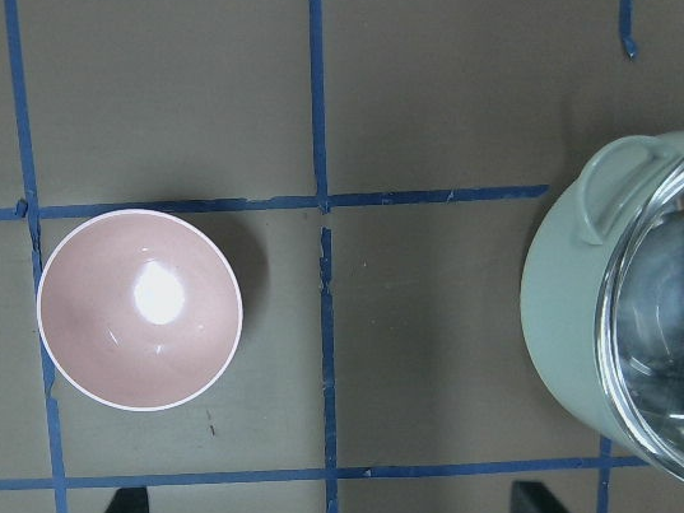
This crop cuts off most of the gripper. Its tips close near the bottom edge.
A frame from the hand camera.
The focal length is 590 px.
Input: Compared with the jaws, is the lid on the left or the right?
Output: From what I can see, right.
Input: What's the vertical misalignment between the gripper heading and the lid, seen in the wrist cam?
Output: You need 0.4 cm up.
